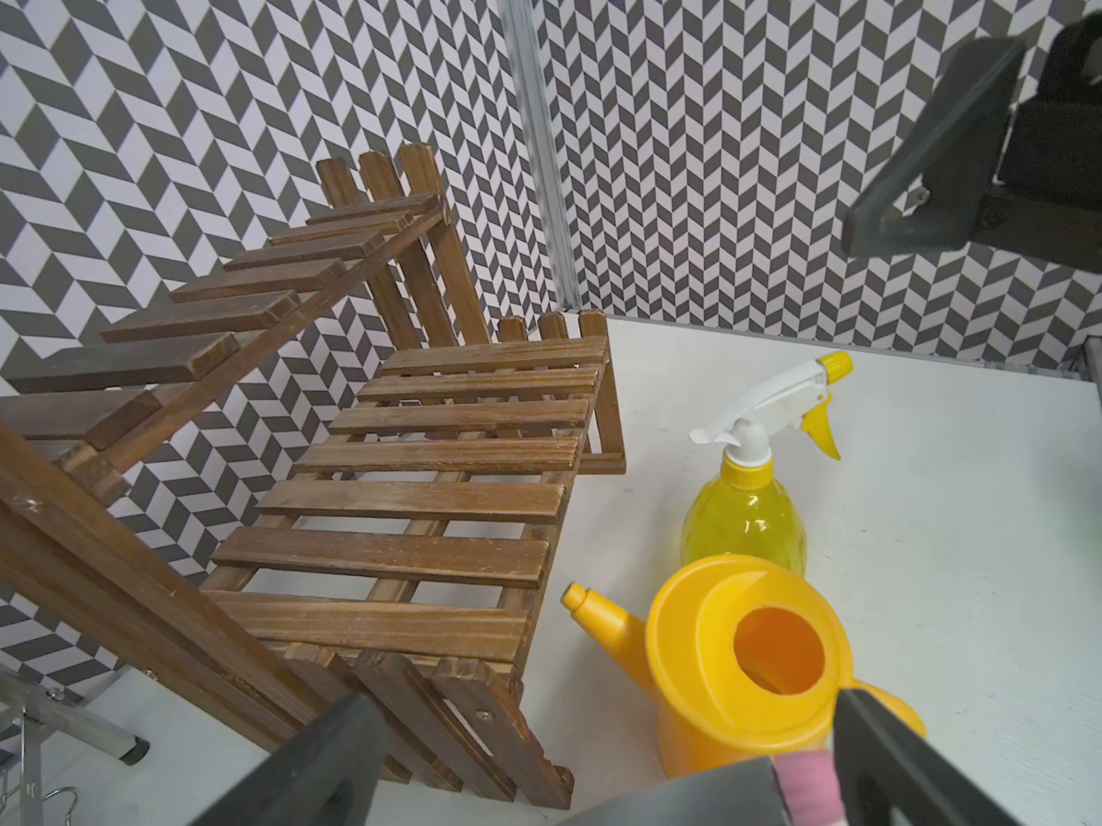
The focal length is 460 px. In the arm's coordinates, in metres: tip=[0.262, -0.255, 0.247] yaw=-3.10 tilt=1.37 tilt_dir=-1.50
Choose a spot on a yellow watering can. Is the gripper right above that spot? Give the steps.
Yellow watering can: at (731, 643)
Spot straight below the gripper: below the picture
Offset right in the picture ≈ 0.060 m
Offset up in the picture ≈ 0.073 m
Picture right, in the arm's axes = (cos(yaw), sin(yaw)) = (cos(-3.10), sin(-3.10)) = (-0.999, -0.042)
Picture up, in the arm's axes = (-sin(yaw), cos(yaw)) = (0.042, -0.999)
Move = offset right × picture right + offset up × picture up = 0.060 × (-0.999, -0.042) + 0.073 × (0.042, -0.999) = (-0.057, -0.075) m
New position = tip + move = (0.262, -0.255) + (-0.057, -0.075) = (0.205, -0.330) m
Distance to move = √((-0.057)² + (-0.075)²) = 0.094 m
Lined up (within 0.02 m)? 0.094 ≥ 0.02, so no
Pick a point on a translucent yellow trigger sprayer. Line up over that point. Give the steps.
Translucent yellow trigger sprayer: at (742, 515)
Spot straight below the gripper: below the picture
Offset right in the picture ≈ 0.094 m
Offset up in the picture ≈ 0.160 m
Picture right, in the arm's axes = (cos(yaw), sin(yaw)) = (cos(-3.10), sin(-3.10)) = (-0.999, -0.042)
Picture up, in the arm's axes = (-sin(yaw), cos(yaw)) = (0.042, -0.999)
Move = offset right × picture right + offset up × picture up = 0.094 × (-0.999, -0.042) + 0.160 × (0.042, -0.999) = (-0.087, -0.164) m
New position = tip + move = (0.262, -0.255) + (-0.087, -0.164) = (0.175, -0.419) m
Distance to move = √((-0.087)² + (-0.164)²) = 0.186 m
Already lined up (within 0.02 m)? 0.186 ≥ 0.02, so no
